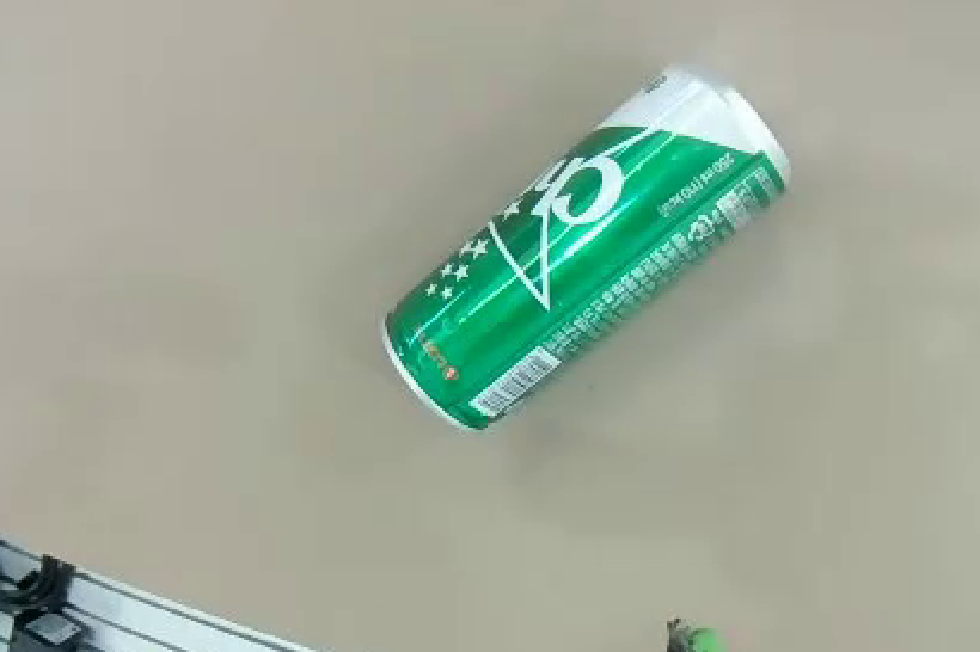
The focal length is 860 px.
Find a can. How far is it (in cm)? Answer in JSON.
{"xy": [665, 180], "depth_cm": 24.2}
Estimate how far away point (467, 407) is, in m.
0.28
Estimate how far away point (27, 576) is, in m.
0.58
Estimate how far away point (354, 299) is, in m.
0.33
